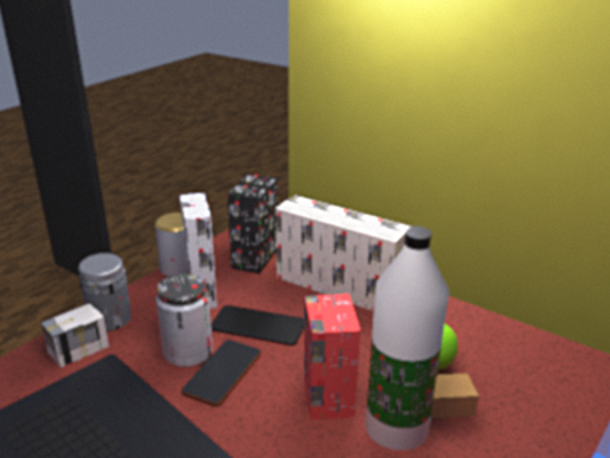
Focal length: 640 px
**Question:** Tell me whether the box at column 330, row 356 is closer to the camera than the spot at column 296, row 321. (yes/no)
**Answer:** Yes

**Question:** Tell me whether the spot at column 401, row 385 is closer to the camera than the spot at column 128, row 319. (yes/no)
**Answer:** Yes

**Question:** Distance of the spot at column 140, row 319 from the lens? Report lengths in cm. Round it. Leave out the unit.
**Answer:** 113

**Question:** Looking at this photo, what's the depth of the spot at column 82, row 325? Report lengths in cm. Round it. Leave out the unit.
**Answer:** 101

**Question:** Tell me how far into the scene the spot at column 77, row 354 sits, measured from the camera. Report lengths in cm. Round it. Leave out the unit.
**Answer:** 102

